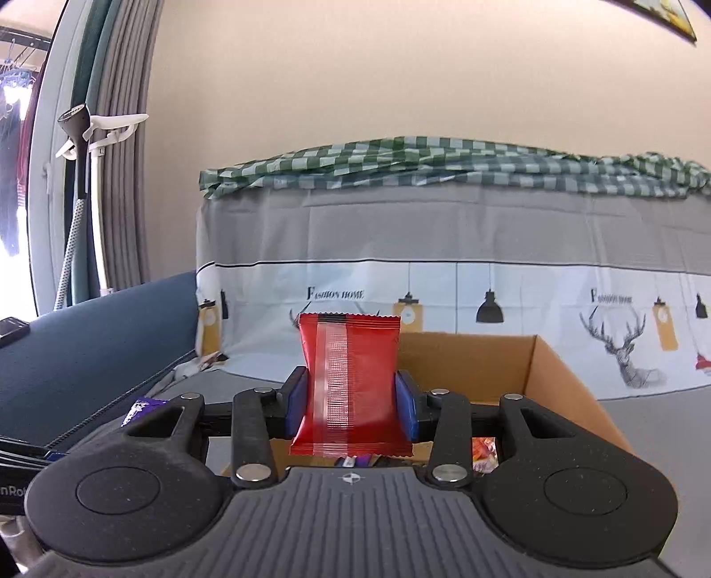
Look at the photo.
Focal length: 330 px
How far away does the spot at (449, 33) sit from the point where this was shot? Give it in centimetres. Roughly 74.3 cm.
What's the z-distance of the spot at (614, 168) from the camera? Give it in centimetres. The camera is 60.5 cm from the spot at (614, 168).
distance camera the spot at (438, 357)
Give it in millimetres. Its depth is about 440 mm.
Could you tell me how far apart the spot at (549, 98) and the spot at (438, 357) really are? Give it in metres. Just about 0.859 m.
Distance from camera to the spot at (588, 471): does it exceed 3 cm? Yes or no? Yes.
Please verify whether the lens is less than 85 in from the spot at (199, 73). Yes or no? Yes.
